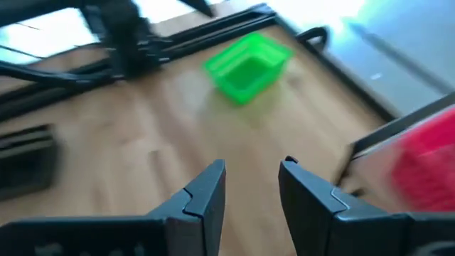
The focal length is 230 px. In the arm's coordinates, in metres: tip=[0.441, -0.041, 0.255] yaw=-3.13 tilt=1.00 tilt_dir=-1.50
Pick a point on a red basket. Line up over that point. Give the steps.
Red basket: at (416, 175)
Where the gripper would land: (256, 255)
Offset right in the image ≈ 0.140 m
Offset up in the image ≈ 0.035 m
Image right, in the arm's axes = (cos(yaw), sin(yaw)) = (cos(-3.13), sin(-3.13)) = (-1.000, -0.012)
Image up, in the arm's axes = (-sin(yaw), cos(yaw)) = (0.012, -1.000)
Move = offset right × image right + offset up × image up = 0.140 × (-1.000, -0.012) + 0.035 × (0.012, -1.000) = (-0.140, -0.037) m
Target = tip + move = (0.441, -0.041) + (-0.140, -0.037) = (0.301, -0.078) m
Length of the move = √((-0.140)² + (-0.037)²) = 0.145 m
Lined up before the move (within 0.02 m)? 0.145 ≥ 0.02, so no
